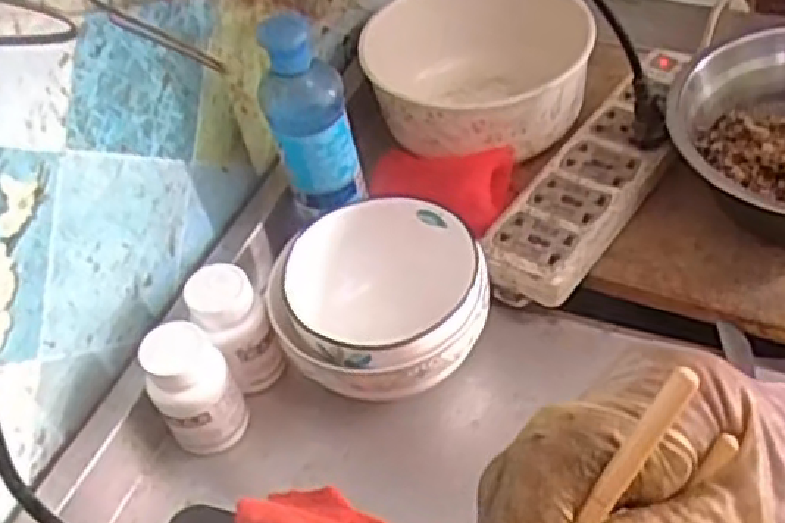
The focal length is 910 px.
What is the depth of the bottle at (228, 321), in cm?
53.4
